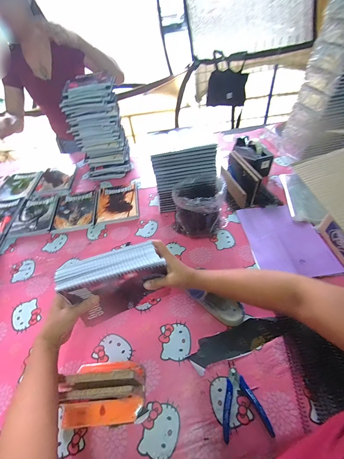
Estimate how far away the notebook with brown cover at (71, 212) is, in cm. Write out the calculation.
Edge pixels: (50, 232), (96, 191)
Real size across the view: about 23.6 cm
Apparent size = sqrt((96 - 50)^2 + (232 - 191)^2) = 62 px
Focal length: about 210 px
Depth = focal length * real size / apparent size = 210 * 23.6 / 62 = 79.9 cm
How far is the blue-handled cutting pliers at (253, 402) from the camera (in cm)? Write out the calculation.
Edge pixels: (227, 377), (227, 444)
Real size across the view: about 12.9 cm
Apparent size = 444 - 377 = 67 px
Depth = focal length * real size / apparent size = 210 * 12.9 / 67 = 40.4 cm
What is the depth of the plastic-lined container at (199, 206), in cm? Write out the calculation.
Edge pixels: (199, 175), (199, 238)
Real size across the view: about 19.9 cm
Apparent size = 238 - 175 = 63 px
Depth = focal length * real size / apparent size = 210 * 19.9 / 63 = 66.3 cm
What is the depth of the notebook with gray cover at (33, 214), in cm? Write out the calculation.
Edge pixels: (7, 235), (58, 196)
Real size across the view: about 24.8 cm
Apparent size = sqrt((58 - 7)^2 + (235 - 196)^2) = 64 px
Depth = focal length * real size / apparent size = 210 * 24.8 / 64 = 81.4 cm
